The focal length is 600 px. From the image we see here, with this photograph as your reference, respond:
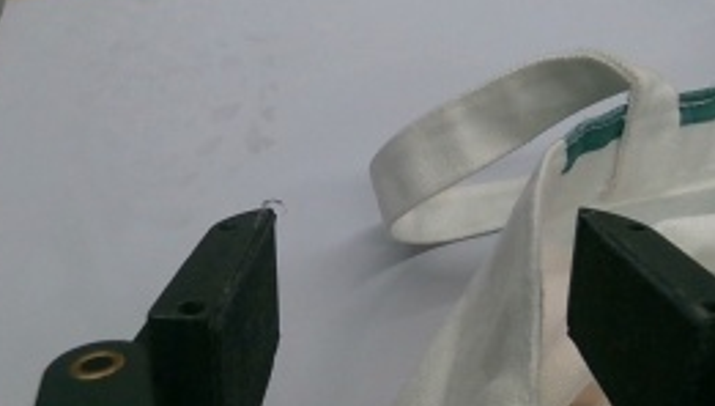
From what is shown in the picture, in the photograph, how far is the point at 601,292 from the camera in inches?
3.55

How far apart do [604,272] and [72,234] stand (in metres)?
0.209

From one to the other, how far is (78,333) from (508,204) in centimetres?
16.5

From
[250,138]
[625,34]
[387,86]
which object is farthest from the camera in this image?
[625,34]

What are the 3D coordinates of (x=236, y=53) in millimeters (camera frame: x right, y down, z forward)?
(-66, -81, 328)

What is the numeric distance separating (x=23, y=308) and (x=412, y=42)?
0.235m

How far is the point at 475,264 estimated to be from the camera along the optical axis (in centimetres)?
22.5

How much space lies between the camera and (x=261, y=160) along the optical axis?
267 mm

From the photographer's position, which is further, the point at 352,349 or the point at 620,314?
the point at 352,349

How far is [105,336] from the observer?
0.666ft

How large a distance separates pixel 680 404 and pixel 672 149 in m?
0.121

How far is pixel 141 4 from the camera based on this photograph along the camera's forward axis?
366 mm

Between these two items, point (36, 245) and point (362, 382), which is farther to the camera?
point (36, 245)

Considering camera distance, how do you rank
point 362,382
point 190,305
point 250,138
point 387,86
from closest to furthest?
1. point 190,305
2. point 362,382
3. point 250,138
4. point 387,86

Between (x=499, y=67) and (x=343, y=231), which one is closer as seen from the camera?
(x=343, y=231)

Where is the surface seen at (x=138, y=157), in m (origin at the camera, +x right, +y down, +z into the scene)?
(-0.098, -0.020, 0.268)

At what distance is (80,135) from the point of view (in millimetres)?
279

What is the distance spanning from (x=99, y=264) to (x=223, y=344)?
0.172m

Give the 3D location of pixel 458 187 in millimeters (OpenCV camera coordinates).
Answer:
(41, -6, 242)

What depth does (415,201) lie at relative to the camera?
0.190 metres

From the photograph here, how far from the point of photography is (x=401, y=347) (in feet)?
0.658

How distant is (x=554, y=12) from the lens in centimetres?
36.3

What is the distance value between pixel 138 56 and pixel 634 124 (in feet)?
0.859
